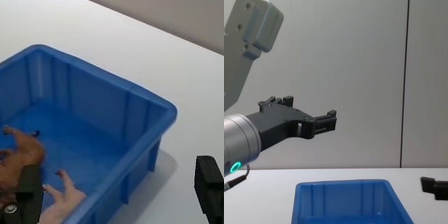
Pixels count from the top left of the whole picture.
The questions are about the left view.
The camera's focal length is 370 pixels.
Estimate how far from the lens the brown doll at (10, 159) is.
About 33.0 centimetres
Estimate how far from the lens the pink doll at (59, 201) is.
About 30.5 centimetres
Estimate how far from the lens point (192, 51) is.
About 54.3 centimetres
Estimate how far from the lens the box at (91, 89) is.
About 38.0 centimetres
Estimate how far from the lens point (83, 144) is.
About 38.8 centimetres
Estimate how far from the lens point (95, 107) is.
About 39.1 centimetres
